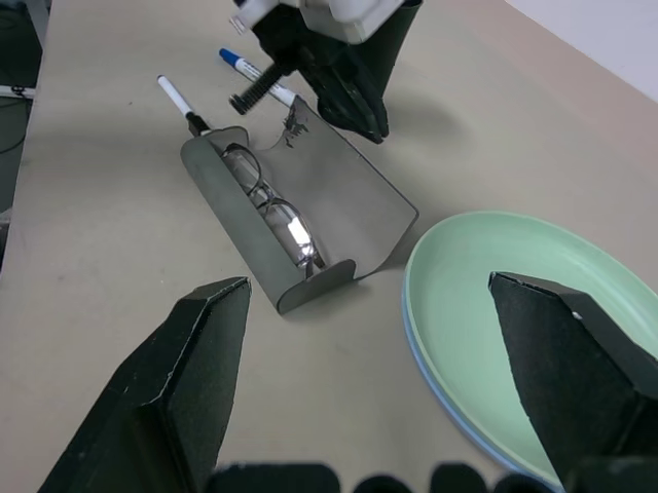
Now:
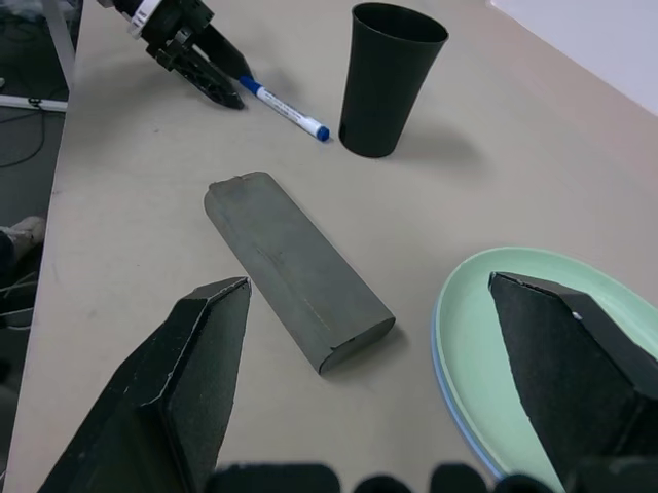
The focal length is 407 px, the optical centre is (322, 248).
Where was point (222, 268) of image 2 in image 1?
[195, 235]
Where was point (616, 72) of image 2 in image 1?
[600, 48]
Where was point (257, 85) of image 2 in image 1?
[236, 57]
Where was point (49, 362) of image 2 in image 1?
[15, 326]
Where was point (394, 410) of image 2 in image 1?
[367, 370]
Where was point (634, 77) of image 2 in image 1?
[618, 53]
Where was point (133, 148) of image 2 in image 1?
[106, 120]
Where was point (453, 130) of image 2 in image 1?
[435, 104]
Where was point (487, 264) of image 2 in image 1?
[464, 229]
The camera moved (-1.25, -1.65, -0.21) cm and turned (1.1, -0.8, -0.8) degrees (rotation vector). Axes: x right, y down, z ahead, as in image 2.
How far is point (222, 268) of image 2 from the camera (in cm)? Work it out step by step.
Match in image 1: (195, 235)
Lens distortion: small
Without the rotation = (195, 235) rotated by (-1.1, 0.8, 0.8) degrees = (201, 241)
Parallax in y = 241 - 268 = -27 px
Pixels from centre = 241 - 248 = -7 px
Depth = (focal length * move down - pixels from centre * move ahead) / parallax = (407 * (-1.65) - (-7) * (-0.21)) / (-27) = (-671.55 - 1.47) / (-27) = -673.02 / (-27) = 24.9 cm
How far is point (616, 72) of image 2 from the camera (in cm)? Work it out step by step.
Match in image 1: (600, 48)
Lens distortion: small
Without the rotation = (600, 48) rotated by (-1.1, 0.8, 0.8) degrees = (609, 60)
Parallax in y = 60 - 72 = -12 px
Pixels from centre = 60 - 248 = -188 px
Depth = (focal length * move down - pixels from centre * move ahead) / parallax = (407 * (-1.65) - (-188) * (-0.21)) / (-12) = (-671.55 - 39.48) / (-12) = -711.03 / (-12) = 59.3 cm
